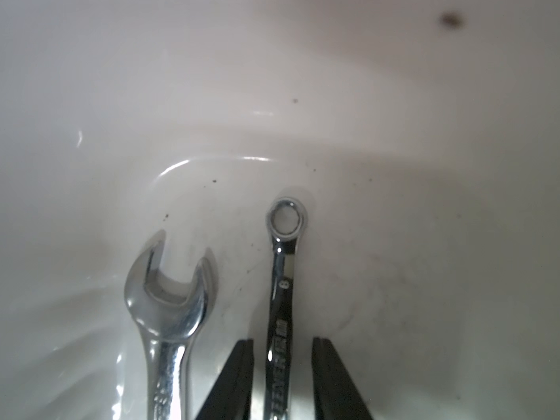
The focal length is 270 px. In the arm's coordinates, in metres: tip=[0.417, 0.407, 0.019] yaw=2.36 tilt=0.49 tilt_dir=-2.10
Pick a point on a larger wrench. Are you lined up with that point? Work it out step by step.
Larger wrench: pixel (166, 315)
Where the gripper would land: (278, 354)
Gap right in the picture ≈ -0.042 m
Gap up in the picture ≈ 0.011 m
Picture right, in the arm's axes = (cos(yaw), sin(yaw)) = (cos(2.36), sin(2.36)) = (-0.710, 0.704)
Picture up, in the arm's axes = (-sin(yaw), cos(yaw)) = (-0.704, -0.710)
Move = gap right × picture right + gap up × picture up = -0.042 × (-0.710, 0.704) + 0.011 × (-0.704, -0.710) = (0.022, -0.037) m
New position = tip + move = (0.417, 0.407) + (0.022, -0.037) = (0.439, 0.370) m
Length of the move = √(0.022² + (-0.037)²) = 0.043 m
Lined up (within 0.02 m)? 0.043 ≥ 0.02, so no
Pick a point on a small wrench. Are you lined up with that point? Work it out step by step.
Small wrench: pixel (281, 295)
Where the gripper would land: (278, 354)
Gap right in the picture ≈ 0.001 m
Gap up in the picture ≈ 0.021 m
Picture right, in the arm's axes = (cos(yaw), sin(yaw)) = (cos(2.36), sin(2.36)) = (-0.710, 0.704)
Picture up, in the arm's axes = (-sin(yaw), cos(yaw)) = (-0.704, -0.710)
Move = gap right × picture right + gap up × picture up = 0.001 × (-0.710, 0.704) + 0.021 × (-0.704, -0.710) = (-0.015, -0.014) m
New position = tip + move = (0.417, 0.407) + (-0.015, -0.014) = (0.402, 0.393) m
Length of the move = √((-0.015)² + (-0.014)²) = 0.021 m
Lined up (within 0.02 m)? 0.021 ≥ 0.02, so no
